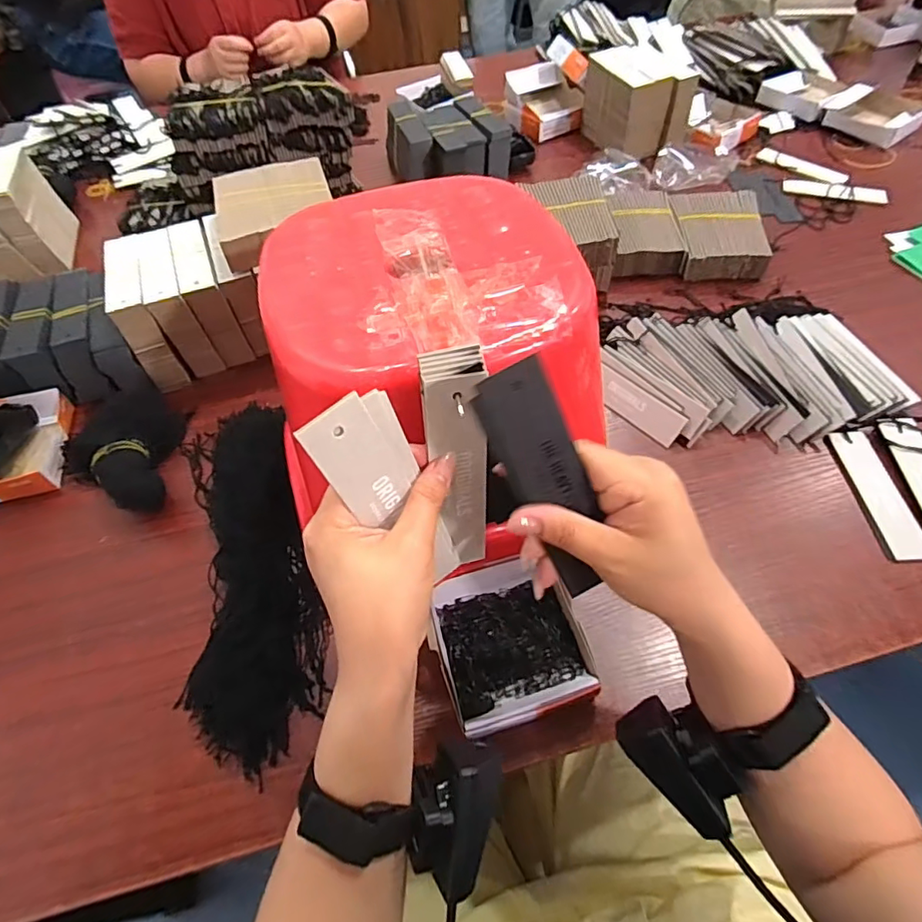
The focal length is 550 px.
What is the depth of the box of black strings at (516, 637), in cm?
39.7
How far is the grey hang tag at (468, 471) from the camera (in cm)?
29.4
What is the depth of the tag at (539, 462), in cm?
25.0
